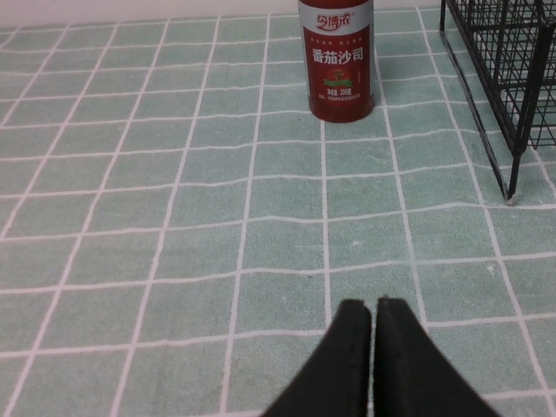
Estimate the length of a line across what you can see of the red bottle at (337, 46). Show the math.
Actual size ≈ 4.8 cm
Opposite edges: (304, 47), (374, 46)
Apparent size = √((374 − 304)² + (47 − 46)²) = 70 px
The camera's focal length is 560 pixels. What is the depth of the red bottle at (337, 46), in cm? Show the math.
Distance = focal length × actual size / apparent size = 560 × 4.8 / 70 = 38.4 cm
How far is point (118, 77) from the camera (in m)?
0.464
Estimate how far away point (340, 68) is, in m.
0.380
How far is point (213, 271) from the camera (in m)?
0.306
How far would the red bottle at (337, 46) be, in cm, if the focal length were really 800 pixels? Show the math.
Distance = focal length × actual size / apparent size = 800 × 4.8 / 70 = 54.9 cm
